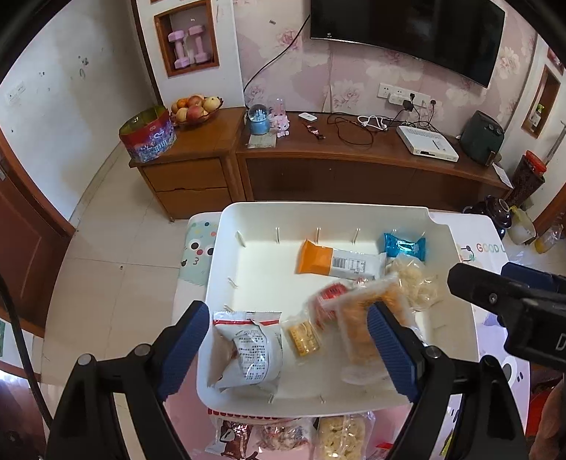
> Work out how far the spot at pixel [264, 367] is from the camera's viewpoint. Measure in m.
0.196 meters
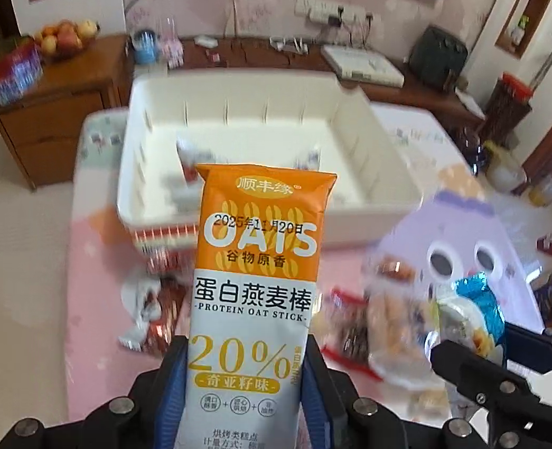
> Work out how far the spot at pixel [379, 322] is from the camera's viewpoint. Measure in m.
0.275 meters
